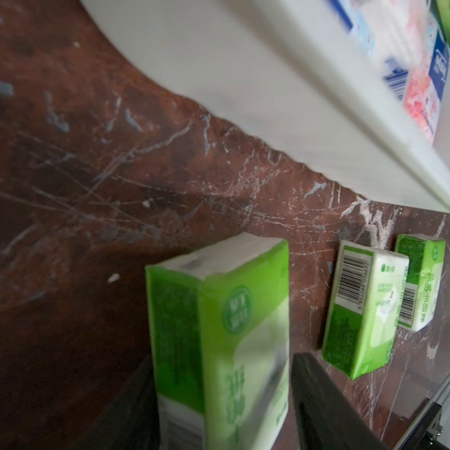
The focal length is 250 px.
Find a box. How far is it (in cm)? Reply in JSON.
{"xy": [424, 249], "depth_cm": 20.9}
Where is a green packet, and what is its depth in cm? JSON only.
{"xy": [217, 291], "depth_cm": 6.3}
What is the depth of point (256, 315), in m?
0.077
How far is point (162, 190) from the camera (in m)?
0.091
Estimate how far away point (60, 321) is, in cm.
7.6
